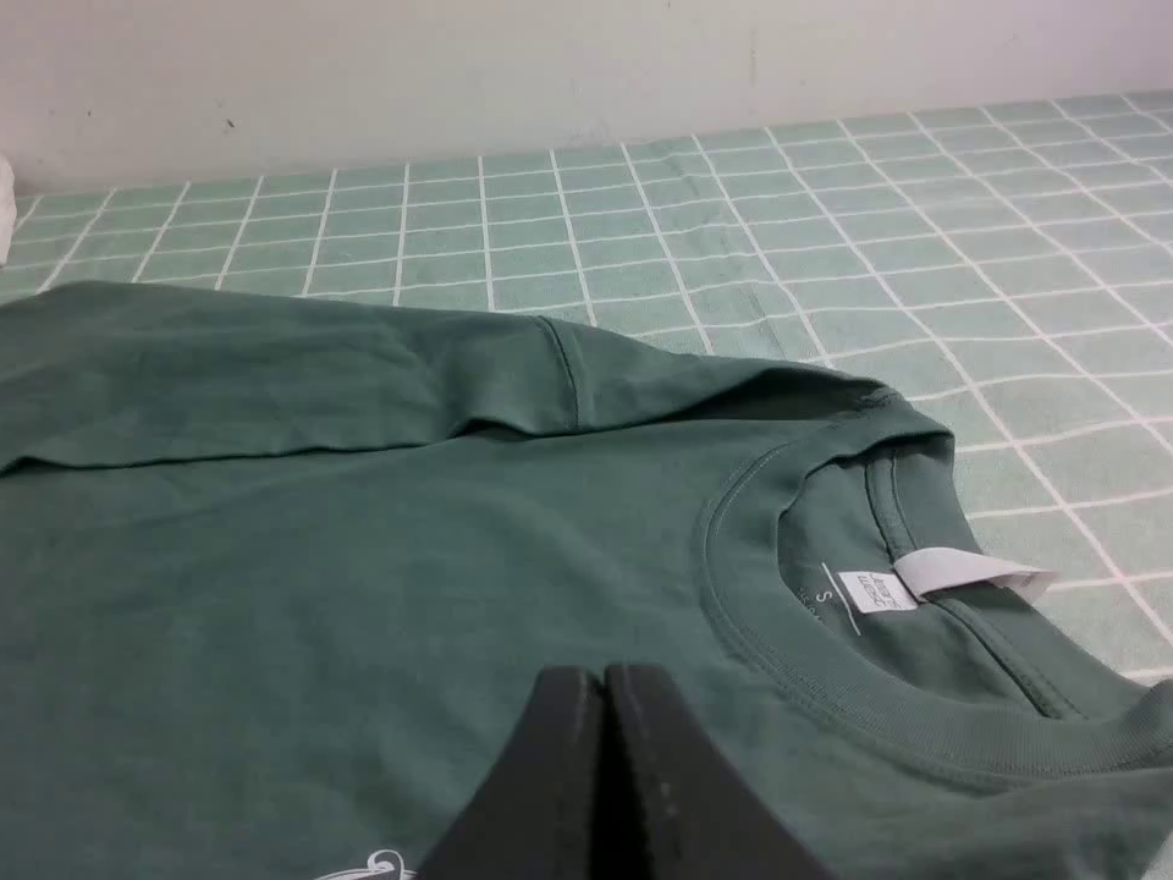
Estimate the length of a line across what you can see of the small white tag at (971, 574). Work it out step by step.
Physical size ≈ 4.8 cm
Edge pixels: (894, 570), (1053, 579)
Size in the image = √((1053 - 894)² + (579 - 570)²) = 159 px
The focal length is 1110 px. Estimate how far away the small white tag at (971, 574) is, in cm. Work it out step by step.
Distance from the camera = focal length × physical size / size in the image = 1110 × 4.8 / 159 = 33.5 cm
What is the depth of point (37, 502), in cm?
42.6
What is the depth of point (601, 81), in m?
0.733
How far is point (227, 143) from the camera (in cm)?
73.6
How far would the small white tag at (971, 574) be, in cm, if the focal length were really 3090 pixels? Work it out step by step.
Distance from the camera = focal length × physical size / size in the image = 3090 × 4.8 / 159 = 93.3 cm
